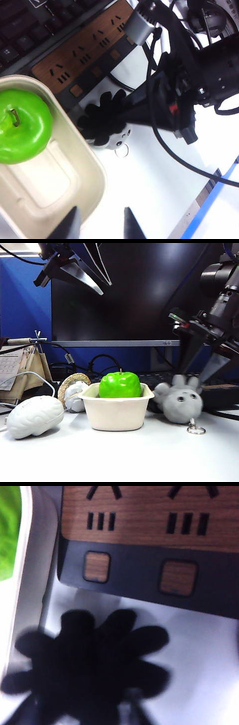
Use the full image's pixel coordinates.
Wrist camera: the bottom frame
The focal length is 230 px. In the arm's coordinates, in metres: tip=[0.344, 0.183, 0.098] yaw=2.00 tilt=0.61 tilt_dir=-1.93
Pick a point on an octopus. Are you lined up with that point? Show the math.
Octopus: pixel (95, 660)
Going straight down, the gripper lands at: (106, 672)
Gap right in the picture: about -0.008 m
Gap up in the picture: about 0.004 m
Picture right, in the arm's axes = (cos(yaw), sin(yaw)) = (cos(2.00), sin(2.00)) = (-0.416, 0.909)
Picture up, in the arm's axes = (-sin(yaw), cos(yaw)) = (-0.909, -0.416)
Move = gap right * picture right + gap up * picture up = -0.008 * (-0.416, 0.909) + 0.004 * (-0.909, -0.416) = (0.000, -0.009) m
Target = tip + move = (0.344, 0.183) + (0.000, -0.009) = (0.344, 0.174) m
Length of the move = sqrt(0.000^2 + (-0.009)^2) = 0.009 m
Lined up (within 0.02 m)? 0.009 < 0.02, so yes
